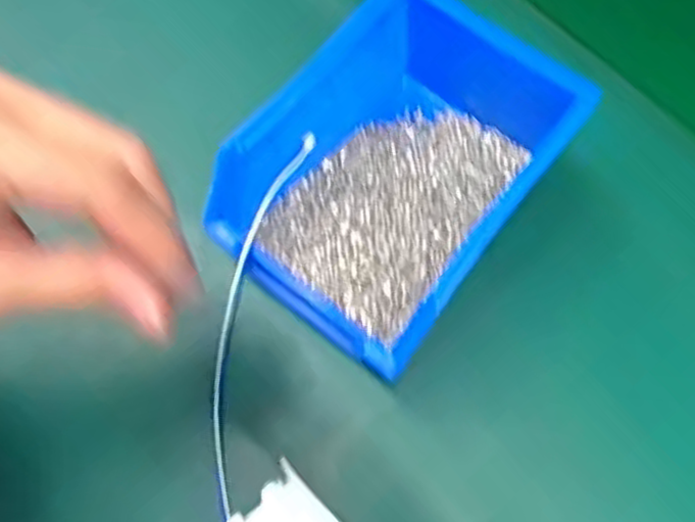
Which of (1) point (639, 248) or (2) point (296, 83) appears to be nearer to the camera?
(2) point (296, 83)

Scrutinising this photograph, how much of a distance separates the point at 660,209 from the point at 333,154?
0.161 m

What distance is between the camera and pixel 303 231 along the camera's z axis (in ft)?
1.142

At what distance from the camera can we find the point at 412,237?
0.350 m

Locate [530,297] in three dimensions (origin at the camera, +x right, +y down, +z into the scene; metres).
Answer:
(0.086, 0.017, 0.358)

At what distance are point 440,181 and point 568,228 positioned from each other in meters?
0.067

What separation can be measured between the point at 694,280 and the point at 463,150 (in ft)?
0.412

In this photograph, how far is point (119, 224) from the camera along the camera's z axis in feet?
0.667

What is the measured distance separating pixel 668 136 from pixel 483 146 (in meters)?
0.090

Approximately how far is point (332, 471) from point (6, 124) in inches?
7.97

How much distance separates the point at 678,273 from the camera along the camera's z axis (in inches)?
13.94

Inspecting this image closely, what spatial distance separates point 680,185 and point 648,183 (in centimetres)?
1.5

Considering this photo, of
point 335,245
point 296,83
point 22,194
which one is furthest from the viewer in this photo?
point 335,245

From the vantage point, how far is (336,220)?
351 mm

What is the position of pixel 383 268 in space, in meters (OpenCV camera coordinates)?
(0.016, 0.003, 0.343)

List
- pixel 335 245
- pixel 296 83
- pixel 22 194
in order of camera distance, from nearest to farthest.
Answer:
pixel 22 194, pixel 296 83, pixel 335 245

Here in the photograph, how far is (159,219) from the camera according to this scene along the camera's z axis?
210mm

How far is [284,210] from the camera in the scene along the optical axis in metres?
0.353

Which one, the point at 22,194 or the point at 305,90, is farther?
the point at 305,90

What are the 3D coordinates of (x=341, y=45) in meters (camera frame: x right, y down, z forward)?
(-0.003, -0.092, 0.320)

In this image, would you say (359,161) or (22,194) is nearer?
(22,194)

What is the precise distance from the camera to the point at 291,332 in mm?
349

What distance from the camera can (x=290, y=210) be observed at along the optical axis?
352 mm
